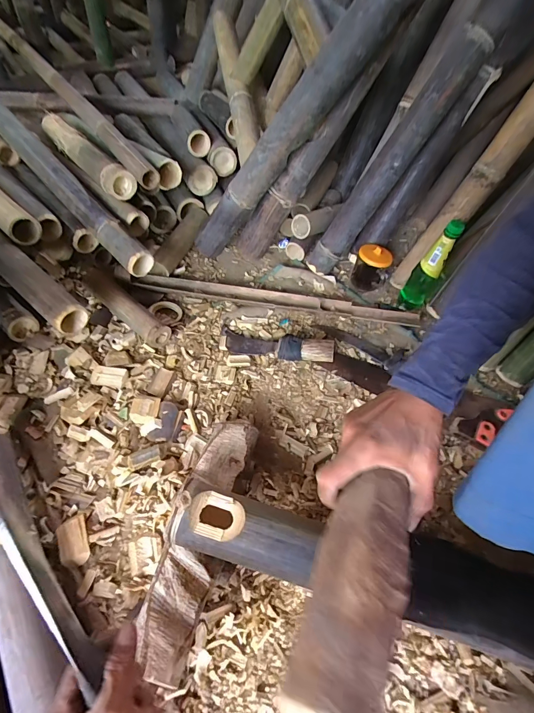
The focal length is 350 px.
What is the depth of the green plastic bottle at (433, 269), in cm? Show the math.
Edges: (460, 219), (405, 309)
Actual span ≈ 22.7 cm
Span in pixels = √((460 - 405)² + (309 - 219)²) = 105 px
Depth = focal length · actual span / span in pixels = 350 · 22.7 / 105 = 75.7 cm
